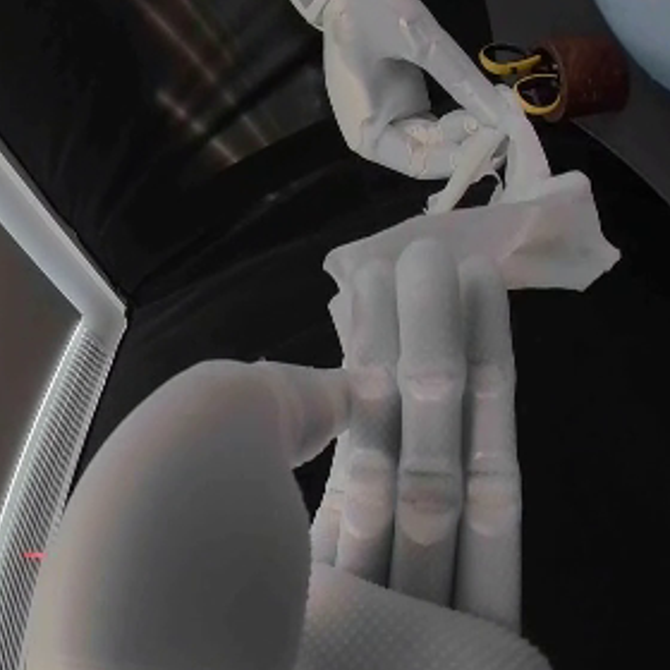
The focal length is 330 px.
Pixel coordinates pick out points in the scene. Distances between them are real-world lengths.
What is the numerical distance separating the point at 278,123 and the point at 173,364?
2.591 ft

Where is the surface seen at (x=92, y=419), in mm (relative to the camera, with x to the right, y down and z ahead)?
(-982, 243, 1050)

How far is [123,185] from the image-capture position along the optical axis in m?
1.122

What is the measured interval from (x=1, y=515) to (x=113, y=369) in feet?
2.263

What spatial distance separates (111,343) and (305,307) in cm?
99.5

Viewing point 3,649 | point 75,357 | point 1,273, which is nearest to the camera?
point 3,649

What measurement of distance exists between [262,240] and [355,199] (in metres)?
0.354

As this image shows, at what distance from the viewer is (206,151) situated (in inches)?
44.21

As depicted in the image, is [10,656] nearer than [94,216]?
Yes

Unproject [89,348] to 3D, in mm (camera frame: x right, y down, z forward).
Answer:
(-1039, 3, 1132)

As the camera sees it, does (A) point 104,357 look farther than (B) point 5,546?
Yes

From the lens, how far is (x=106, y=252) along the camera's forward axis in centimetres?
126.6

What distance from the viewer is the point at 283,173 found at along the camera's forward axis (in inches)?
47.22

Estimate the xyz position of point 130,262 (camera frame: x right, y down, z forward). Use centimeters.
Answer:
(-92.2, -30.9, 130.4)

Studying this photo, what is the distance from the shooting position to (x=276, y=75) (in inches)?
40.05

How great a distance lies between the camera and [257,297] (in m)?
1.008

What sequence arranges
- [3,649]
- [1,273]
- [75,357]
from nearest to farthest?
1. [3,649]
2. [1,273]
3. [75,357]

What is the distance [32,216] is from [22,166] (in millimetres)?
218

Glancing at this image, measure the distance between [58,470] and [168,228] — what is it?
2.972 feet

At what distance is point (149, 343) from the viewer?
115.7 centimetres

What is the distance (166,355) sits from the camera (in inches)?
41.72

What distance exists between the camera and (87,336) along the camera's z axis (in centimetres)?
113.4
